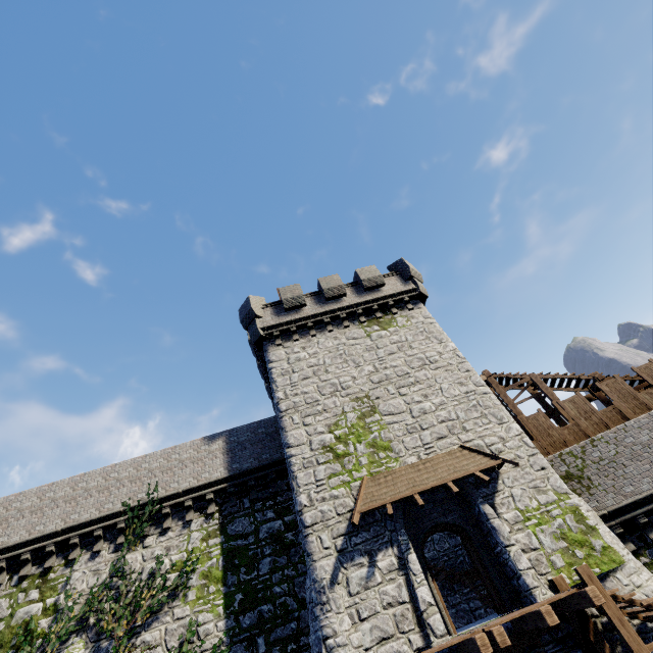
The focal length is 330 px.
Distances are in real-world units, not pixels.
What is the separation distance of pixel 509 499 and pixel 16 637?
64.1 feet

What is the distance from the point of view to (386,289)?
20.2 metres

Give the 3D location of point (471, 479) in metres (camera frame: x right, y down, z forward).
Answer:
(5.55, 5.82, 12.45)

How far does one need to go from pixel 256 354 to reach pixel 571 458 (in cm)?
1727

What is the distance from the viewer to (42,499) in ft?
52.0

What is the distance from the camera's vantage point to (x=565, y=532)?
11.0 metres

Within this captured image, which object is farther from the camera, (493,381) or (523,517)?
(493,381)

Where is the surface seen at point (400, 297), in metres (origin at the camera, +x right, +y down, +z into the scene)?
(4.45, -1.75, 19.64)

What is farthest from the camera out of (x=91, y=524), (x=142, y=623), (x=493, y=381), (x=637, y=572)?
(x=493, y=381)

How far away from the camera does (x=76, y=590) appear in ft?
44.5

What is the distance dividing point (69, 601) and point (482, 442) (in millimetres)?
18044

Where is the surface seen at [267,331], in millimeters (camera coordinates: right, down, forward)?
(-3355, 263, 18672)

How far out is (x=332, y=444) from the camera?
13.9 meters

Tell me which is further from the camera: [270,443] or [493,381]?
[493,381]

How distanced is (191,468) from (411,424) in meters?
11.0

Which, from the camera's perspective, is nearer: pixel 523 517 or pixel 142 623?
pixel 523 517

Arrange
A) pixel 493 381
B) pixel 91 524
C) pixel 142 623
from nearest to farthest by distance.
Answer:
1. pixel 142 623
2. pixel 91 524
3. pixel 493 381

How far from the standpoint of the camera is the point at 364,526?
11.6 metres

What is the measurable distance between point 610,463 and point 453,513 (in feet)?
24.5

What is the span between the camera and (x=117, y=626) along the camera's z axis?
12.3 m

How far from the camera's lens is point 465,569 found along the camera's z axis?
16.9 metres

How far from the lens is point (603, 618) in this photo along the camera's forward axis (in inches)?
375

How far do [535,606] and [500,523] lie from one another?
9.27ft
